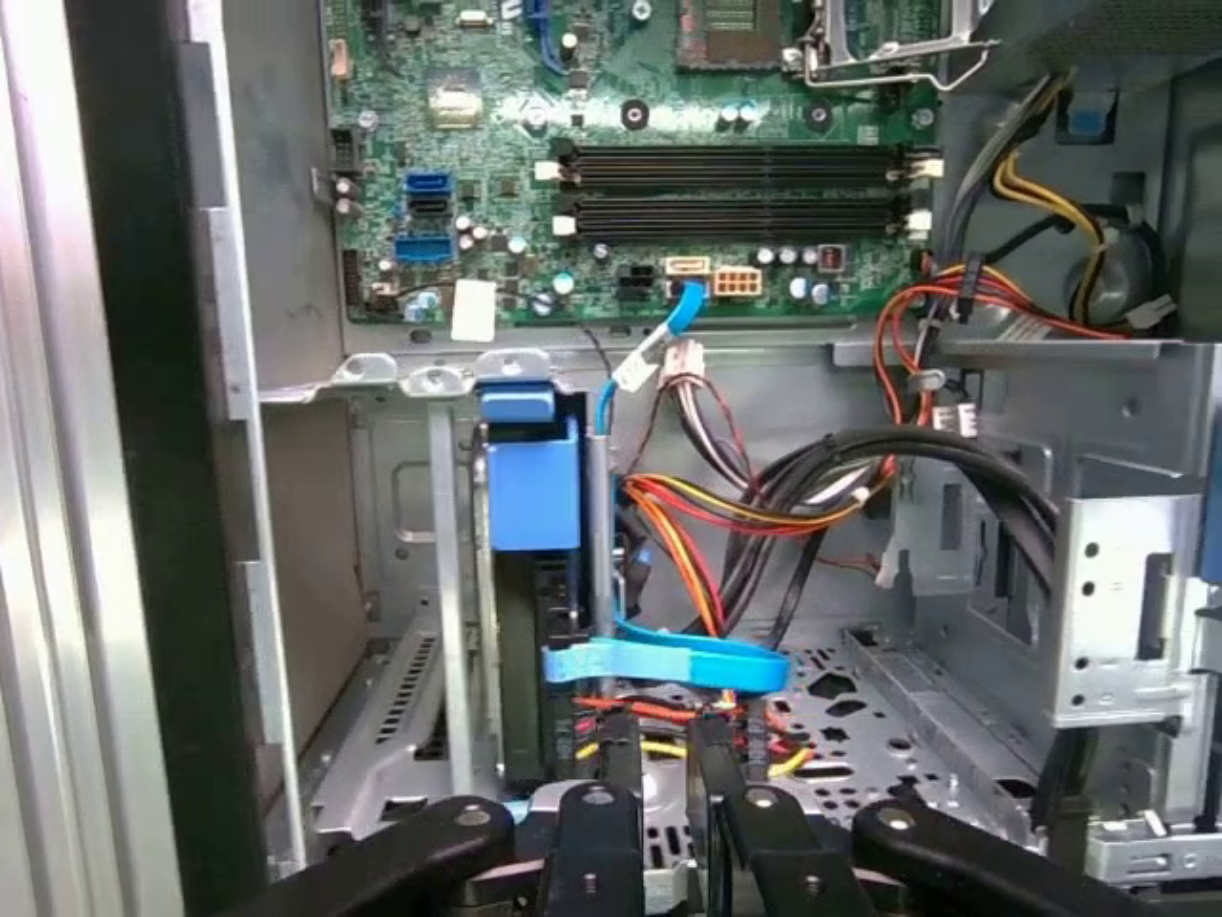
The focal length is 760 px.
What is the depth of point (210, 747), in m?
0.171
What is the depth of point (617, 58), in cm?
30.2
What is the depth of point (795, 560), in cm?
35.2
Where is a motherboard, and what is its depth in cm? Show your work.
Position in the image: (566, 161)
Edge pixels: (331, 168), (930, 168)
Span in the image = 930 - 331 = 599 px
True span ≈ 23.7 cm
Distance from the camera = focal length × true span / span in the image = 760 × 23.7 / 599 = 30.1 cm
